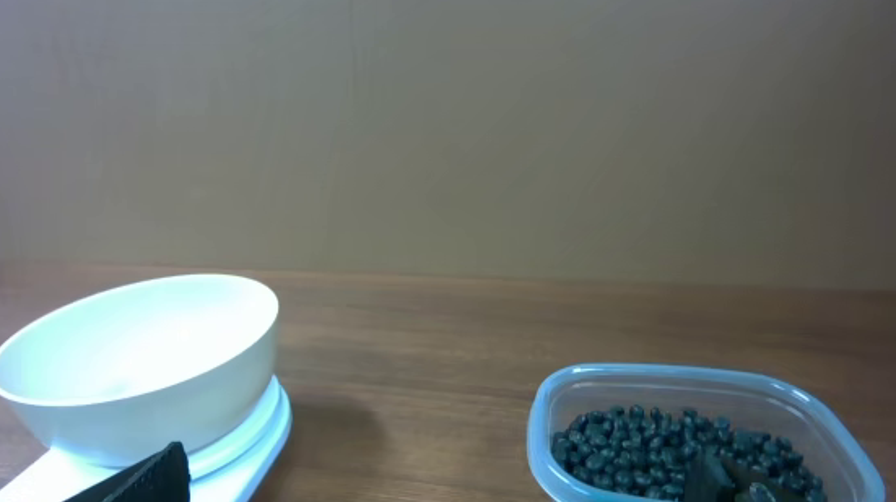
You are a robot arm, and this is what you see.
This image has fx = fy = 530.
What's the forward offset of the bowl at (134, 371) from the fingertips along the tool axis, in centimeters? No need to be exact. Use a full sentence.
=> The gripper's remaining advance to be level with the bowl at (134, 371) is 26 centimeters.
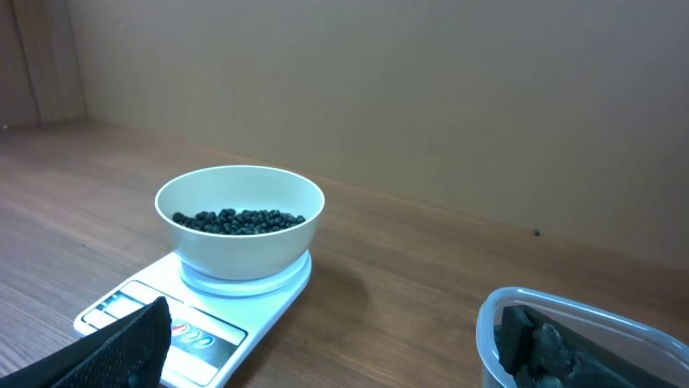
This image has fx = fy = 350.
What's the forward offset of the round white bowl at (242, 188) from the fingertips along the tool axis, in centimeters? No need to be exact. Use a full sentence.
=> The gripper's remaining advance to be level with the round white bowl at (242, 188) is 33 centimeters.
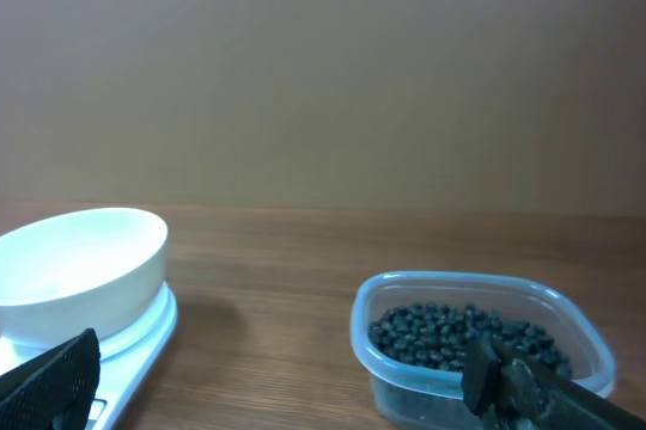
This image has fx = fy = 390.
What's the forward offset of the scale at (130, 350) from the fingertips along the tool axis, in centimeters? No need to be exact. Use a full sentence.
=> The gripper's remaining advance to be level with the scale at (130, 350) is 18 centimeters.
